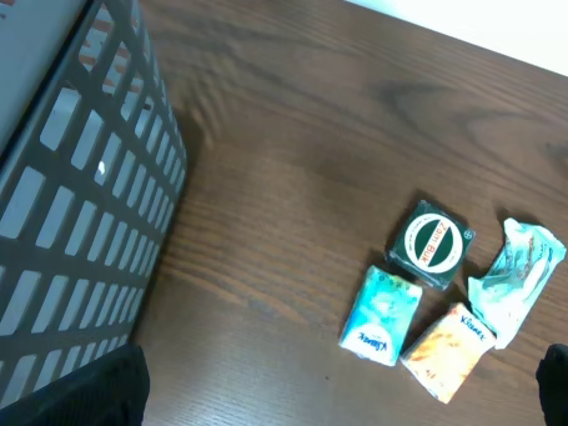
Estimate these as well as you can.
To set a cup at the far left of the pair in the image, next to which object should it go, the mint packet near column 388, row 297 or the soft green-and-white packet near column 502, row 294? the mint packet
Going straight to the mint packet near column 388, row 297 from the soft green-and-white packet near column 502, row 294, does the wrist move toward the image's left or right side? left
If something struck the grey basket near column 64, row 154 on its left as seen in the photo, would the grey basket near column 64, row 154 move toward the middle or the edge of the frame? the middle
